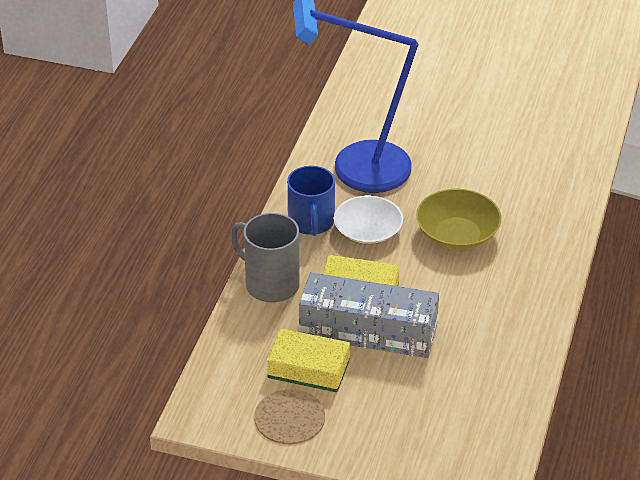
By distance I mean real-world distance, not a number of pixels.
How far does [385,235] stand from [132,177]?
163.2cm

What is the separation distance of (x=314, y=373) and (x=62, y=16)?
226.0 cm

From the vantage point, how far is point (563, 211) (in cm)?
265.2

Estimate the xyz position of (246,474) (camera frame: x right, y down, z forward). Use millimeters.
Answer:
(-152, 484, 3418)

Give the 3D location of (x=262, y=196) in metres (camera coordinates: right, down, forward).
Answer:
(-0.141, -0.107, 4.069)

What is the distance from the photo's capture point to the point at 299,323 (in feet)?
7.952

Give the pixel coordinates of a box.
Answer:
(369, 314)

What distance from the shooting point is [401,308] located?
239.1 cm

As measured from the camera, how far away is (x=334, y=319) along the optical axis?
240.1cm

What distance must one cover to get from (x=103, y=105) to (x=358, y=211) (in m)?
1.840

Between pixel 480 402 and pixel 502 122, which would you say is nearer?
pixel 480 402

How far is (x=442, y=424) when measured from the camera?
231.7cm

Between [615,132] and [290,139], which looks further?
[290,139]

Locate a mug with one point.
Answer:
(311, 199)

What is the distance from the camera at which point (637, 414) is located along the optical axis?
11.613 feet

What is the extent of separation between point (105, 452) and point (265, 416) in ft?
3.985

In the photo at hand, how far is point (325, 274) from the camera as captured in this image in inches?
97.90

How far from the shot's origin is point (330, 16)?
2515mm

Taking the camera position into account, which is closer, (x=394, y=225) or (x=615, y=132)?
(x=394, y=225)
